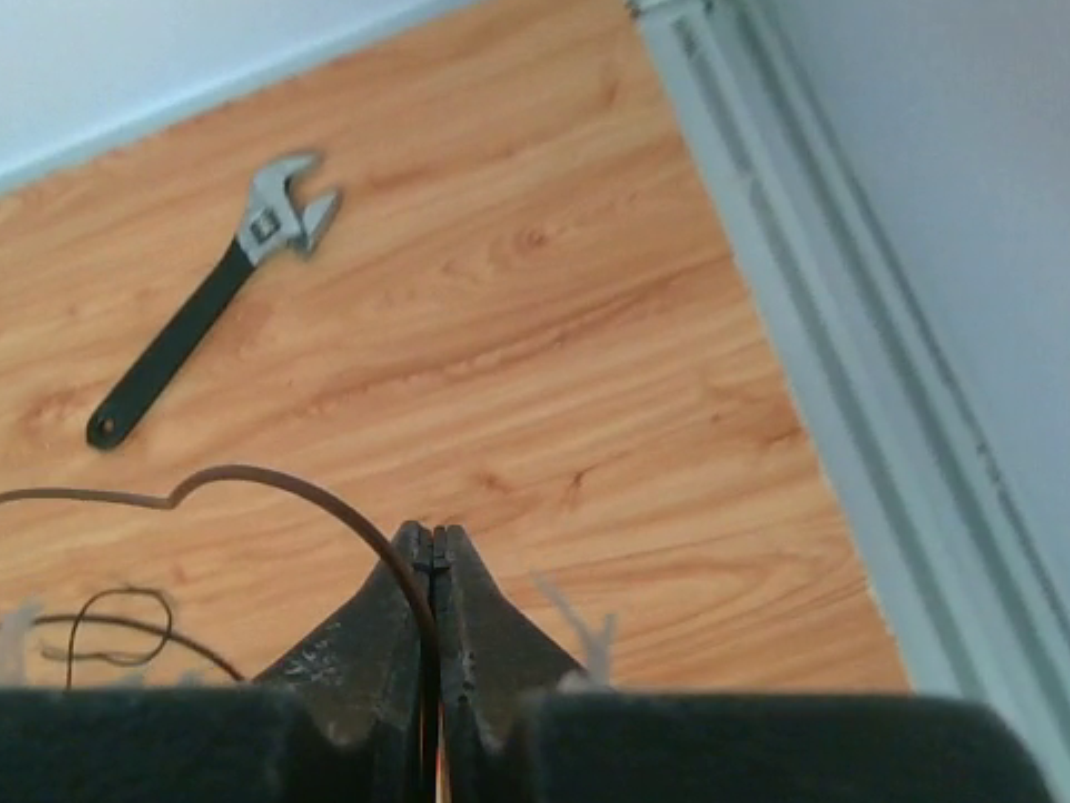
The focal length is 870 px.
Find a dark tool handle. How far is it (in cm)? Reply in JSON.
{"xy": [141, 385], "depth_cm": 45.4}
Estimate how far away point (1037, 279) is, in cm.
31.2
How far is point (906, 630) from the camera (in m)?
0.354
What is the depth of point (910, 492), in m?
0.373
